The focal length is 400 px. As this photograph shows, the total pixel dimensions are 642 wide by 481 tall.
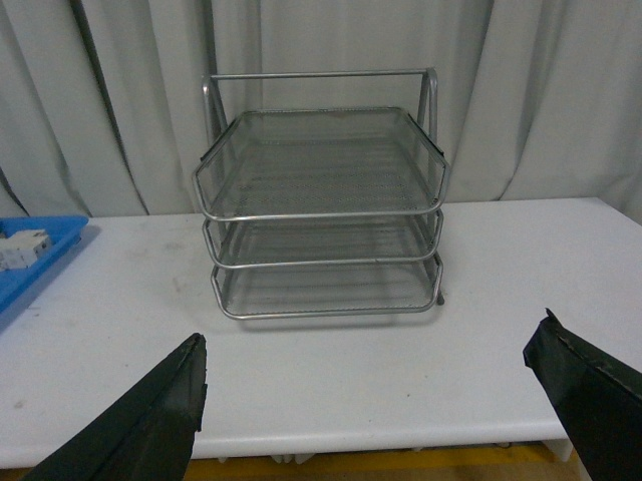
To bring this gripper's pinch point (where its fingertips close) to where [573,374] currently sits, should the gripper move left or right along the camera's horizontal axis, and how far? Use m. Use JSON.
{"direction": "right", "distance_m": 0.046}

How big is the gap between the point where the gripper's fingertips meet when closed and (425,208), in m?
0.313

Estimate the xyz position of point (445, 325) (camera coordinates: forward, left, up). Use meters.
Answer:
(0.482, -0.150, -0.097)

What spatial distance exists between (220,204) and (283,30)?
31.1cm

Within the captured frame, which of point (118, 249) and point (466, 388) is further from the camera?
point (118, 249)

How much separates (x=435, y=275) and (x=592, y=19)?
45.6 centimetres

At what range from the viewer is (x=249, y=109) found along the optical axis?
2.156 ft

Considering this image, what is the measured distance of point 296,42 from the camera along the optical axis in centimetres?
59.5

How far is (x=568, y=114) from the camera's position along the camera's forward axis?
650 mm

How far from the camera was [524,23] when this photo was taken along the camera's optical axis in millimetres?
576

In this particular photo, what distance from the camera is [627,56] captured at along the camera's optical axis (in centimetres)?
59.8

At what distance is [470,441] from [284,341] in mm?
219

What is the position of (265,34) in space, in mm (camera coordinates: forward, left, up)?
(588, 83, 313)

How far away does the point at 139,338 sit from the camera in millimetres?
481

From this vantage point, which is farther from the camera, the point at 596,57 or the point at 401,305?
the point at 596,57

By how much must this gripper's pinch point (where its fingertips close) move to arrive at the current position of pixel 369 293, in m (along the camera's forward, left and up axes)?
(0.436, -0.057, -0.042)

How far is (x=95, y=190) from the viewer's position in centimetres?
72.2

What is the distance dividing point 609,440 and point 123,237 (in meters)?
0.736

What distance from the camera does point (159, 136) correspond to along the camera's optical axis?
0.664 m

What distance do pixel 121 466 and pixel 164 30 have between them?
2.088 ft

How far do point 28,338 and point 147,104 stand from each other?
1.243ft

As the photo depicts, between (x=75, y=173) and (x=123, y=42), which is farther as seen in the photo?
(x=75, y=173)

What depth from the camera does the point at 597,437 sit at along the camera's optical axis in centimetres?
8.0

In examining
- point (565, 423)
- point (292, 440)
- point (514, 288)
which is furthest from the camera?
point (514, 288)

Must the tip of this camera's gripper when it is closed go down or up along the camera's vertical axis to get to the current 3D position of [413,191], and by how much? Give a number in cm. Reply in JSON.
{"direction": "up", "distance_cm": 8.6}

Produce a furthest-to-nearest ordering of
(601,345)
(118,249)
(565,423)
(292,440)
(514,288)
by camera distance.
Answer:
(118,249), (514,288), (601,345), (292,440), (565,423)

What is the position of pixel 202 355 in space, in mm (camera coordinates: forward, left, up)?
(97, 29, -27)
